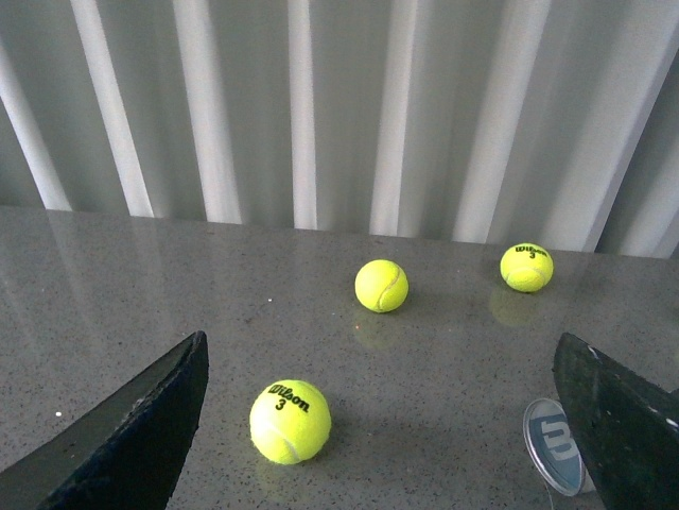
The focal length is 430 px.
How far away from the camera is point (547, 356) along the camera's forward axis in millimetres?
492

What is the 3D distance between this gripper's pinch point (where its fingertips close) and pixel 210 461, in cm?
31.8

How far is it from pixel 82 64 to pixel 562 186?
75.7 cm

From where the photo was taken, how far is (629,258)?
0.706 m

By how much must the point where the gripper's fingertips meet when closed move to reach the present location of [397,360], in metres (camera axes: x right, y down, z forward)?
(0.056, 0.089, 0.371)

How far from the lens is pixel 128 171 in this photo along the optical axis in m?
0.688

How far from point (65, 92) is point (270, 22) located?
351 mm

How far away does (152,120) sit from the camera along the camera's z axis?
0.660 metres

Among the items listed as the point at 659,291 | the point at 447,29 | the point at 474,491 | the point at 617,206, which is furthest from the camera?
the point at 617,206

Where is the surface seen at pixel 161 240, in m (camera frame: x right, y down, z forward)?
(-0.283, -0.033, 0.674)

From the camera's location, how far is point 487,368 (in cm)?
47.0

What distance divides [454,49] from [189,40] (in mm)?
363

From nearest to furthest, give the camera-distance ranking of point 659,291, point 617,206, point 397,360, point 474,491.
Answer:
point 474,491
point 397,360
point 659,291
point 617,206

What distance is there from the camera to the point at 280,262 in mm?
633

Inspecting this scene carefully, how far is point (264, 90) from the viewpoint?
626mm

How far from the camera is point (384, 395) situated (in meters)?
0.429

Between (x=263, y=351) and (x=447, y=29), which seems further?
(x=447, y=29)

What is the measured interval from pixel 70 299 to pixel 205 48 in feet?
1.237

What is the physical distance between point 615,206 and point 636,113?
15.9cm

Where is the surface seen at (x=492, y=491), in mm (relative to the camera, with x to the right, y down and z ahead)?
(127, 190, 348)

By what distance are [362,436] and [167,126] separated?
55.6 centimetres

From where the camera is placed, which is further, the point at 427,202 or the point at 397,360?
the point at 427,202

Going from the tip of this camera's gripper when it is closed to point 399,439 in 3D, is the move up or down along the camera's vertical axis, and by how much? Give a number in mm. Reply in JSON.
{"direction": "down", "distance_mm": 141}

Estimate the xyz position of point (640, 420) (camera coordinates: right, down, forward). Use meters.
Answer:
(0.053, 0.028, 0.074)

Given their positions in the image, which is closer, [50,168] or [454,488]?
[454,488]

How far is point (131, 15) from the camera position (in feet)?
1.894

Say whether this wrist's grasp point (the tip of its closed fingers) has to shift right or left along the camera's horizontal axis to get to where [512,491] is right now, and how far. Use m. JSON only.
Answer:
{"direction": "right", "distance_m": 0.136}
